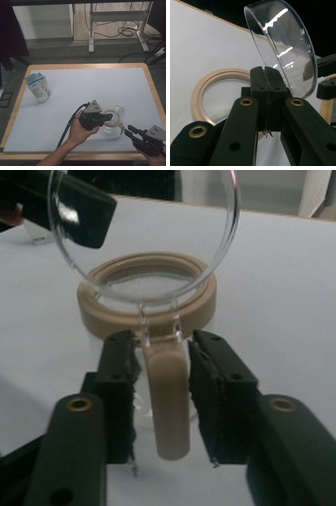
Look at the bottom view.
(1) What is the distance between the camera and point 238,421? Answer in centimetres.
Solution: 7.7 cm.
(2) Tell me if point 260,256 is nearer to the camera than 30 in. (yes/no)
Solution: Yes.
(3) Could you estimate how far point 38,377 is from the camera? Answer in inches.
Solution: 9.8 in.
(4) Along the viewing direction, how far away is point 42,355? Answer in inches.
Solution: 10.7 in.
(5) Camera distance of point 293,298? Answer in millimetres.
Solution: 321 mm.
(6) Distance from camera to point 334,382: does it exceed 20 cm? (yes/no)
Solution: Yes.
